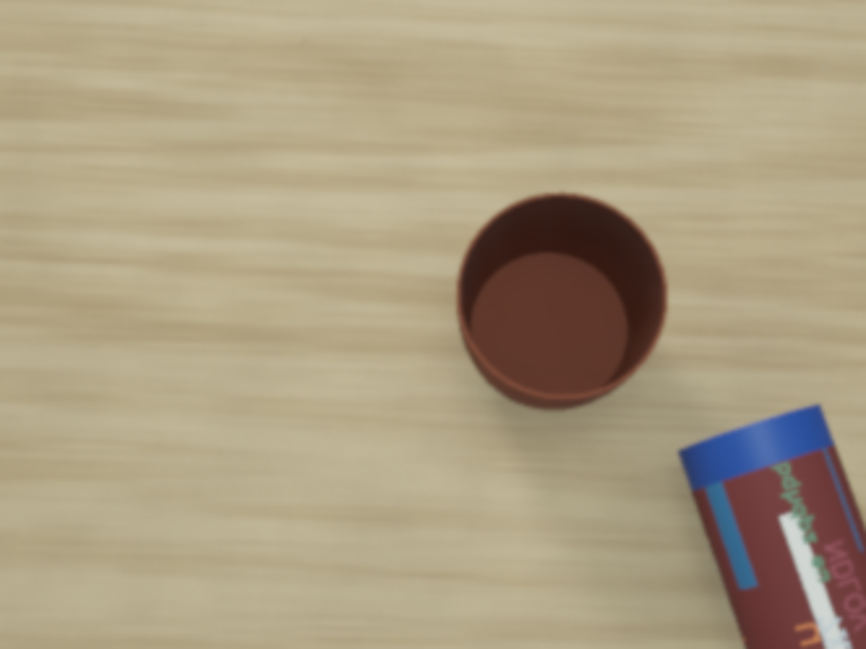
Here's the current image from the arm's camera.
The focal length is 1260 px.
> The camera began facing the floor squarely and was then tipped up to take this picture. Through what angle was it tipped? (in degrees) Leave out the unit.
11
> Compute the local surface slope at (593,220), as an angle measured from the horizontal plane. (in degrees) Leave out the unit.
88
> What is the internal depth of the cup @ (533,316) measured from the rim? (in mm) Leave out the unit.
59
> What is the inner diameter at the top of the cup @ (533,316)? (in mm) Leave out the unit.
68
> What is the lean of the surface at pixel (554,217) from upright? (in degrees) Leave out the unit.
3
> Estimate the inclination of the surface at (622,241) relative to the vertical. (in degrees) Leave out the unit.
3
